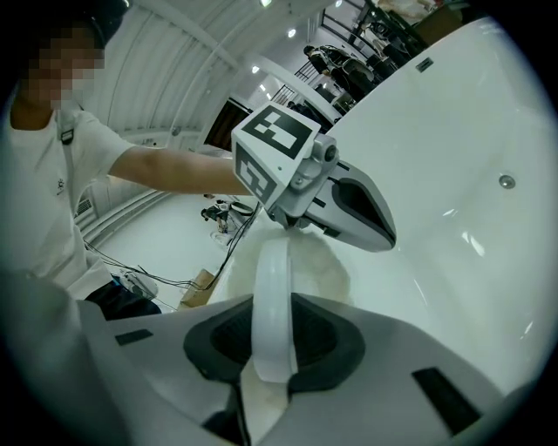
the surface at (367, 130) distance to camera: 0.275 m.
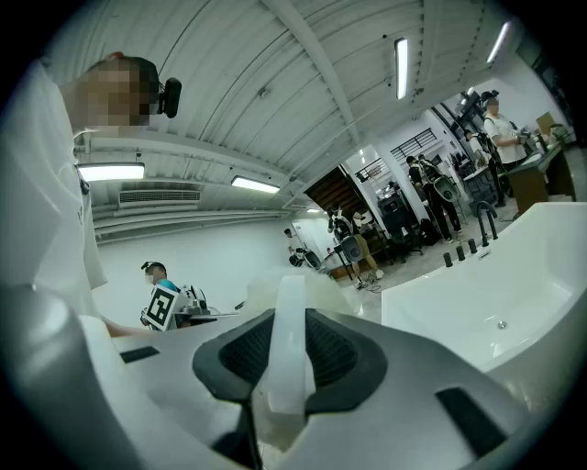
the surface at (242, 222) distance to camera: 3.396 m.
